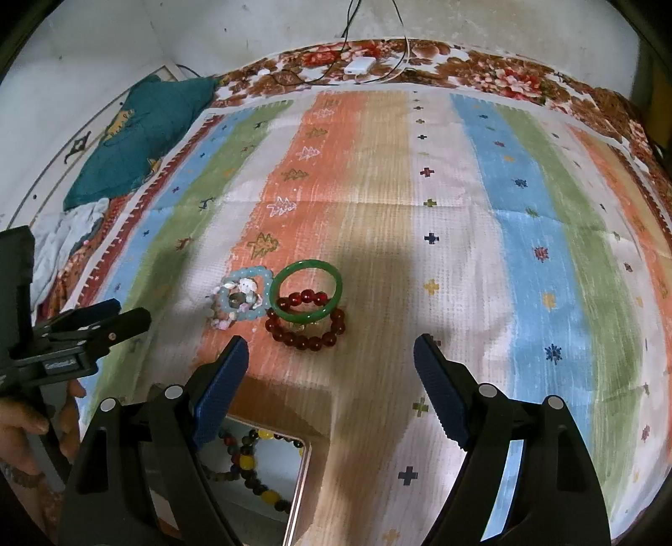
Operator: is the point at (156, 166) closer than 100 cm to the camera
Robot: yes
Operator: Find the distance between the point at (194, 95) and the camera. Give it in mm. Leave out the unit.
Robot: 626
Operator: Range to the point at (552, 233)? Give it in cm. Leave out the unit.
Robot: 23.9
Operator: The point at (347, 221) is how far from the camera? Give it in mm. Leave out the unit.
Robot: 301
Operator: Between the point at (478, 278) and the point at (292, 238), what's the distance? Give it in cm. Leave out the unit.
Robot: 21.2
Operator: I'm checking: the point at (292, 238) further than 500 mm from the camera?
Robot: no
